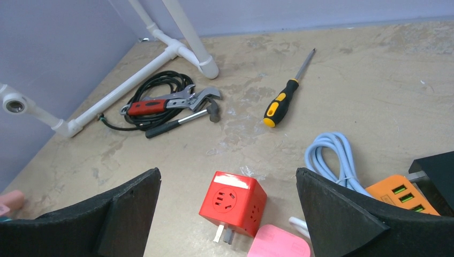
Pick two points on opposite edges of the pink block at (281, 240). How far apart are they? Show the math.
Real size ≈ 5.9 cm
Opposite edges: (254, 240), (304, 240)
Size in pixels = 304 - 254 = 50 px
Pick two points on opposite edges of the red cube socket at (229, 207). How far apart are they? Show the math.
Real size ≈ 7.8 cm
Opposite edges: (203, 200), (261, 217)
Size in pixels = √((261 - 203)² + (217 - 200)²) = 60 px
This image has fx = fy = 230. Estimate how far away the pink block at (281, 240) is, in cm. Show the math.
Distance from the camera = focal length · real size / size in pixels = 230 · 5.9 / 50 = 27.1 cm
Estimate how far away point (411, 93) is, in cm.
32.6
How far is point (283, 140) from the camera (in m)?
0.36
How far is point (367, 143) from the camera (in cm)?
31.0
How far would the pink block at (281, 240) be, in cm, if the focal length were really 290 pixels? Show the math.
Distance from the camera = focal length · real size / size in pixels = 290 · 5.9 / 50 = 34.2 cm
